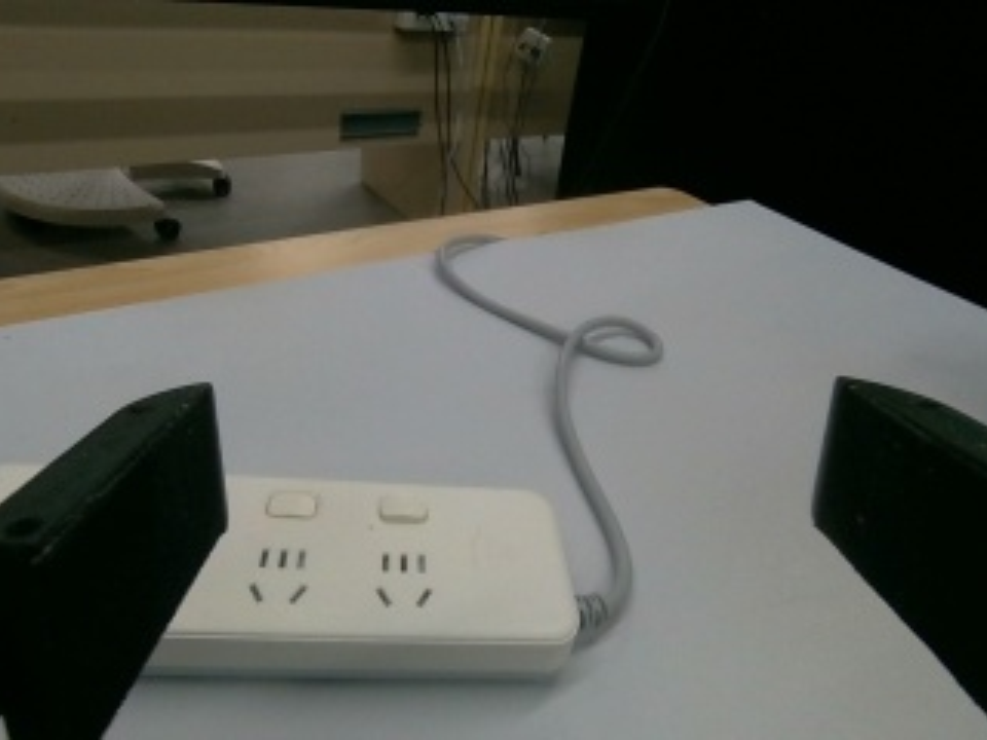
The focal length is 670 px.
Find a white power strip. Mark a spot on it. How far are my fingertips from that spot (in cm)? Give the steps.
Where the fingertips would meet: pixel (504, 414), depth ≈ 11.4 cm
White power strip: pixel (371, 578), depth ≈ 23.0 cm
Forward = object depth - fingertip depth = 23.0 - 11.4 = 11.6 cm
Right of the fingertips ≈ -3.6 cm
Down from the fingertips ≈ 6.4 cm
Distance = sqrt(forward^2 + right^2 + down^2) = sqrt(11.6^2 + (-3.6)^2 + 6.4^2) = 13.7 cm
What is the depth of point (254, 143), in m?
1.47
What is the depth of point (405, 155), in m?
1.96
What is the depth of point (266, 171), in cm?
225.4
